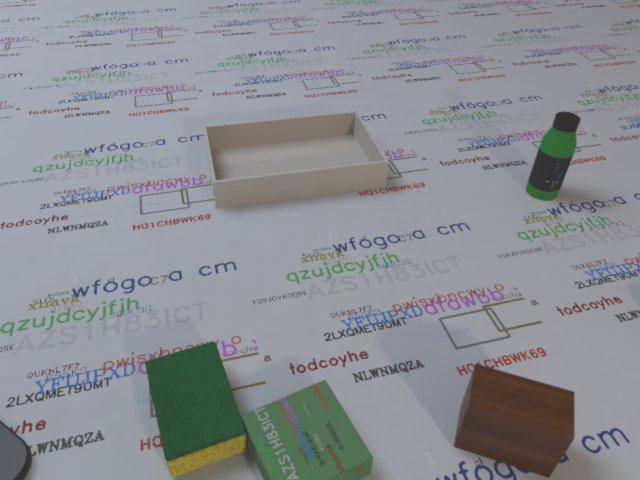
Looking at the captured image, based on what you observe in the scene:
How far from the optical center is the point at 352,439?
0.440 meters

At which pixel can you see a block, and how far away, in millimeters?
(516, 420), 416 millimeters

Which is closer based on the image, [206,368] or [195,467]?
[195,467]

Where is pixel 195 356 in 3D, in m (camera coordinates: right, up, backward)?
(-0.112, -0.105, -0.493)

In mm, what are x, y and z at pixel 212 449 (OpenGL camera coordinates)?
(-86, -168, -437)

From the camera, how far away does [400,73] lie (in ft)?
3.398

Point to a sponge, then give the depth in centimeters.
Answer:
(195, 408), 45.3 centimeters

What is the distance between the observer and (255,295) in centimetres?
59.5

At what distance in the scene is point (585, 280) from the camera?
625 millimetres

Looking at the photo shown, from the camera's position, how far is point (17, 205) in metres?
0.704

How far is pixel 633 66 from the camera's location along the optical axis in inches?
42.79

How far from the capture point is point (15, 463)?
437mm

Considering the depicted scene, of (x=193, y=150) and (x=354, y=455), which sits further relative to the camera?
(x=193, y=150)

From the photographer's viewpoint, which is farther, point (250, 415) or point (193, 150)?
point (193, 150)

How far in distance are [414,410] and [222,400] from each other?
0.172 m

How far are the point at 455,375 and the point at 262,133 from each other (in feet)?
1.521

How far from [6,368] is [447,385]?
1.369ft

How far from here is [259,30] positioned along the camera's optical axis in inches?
46.66

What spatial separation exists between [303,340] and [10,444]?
0.267 m
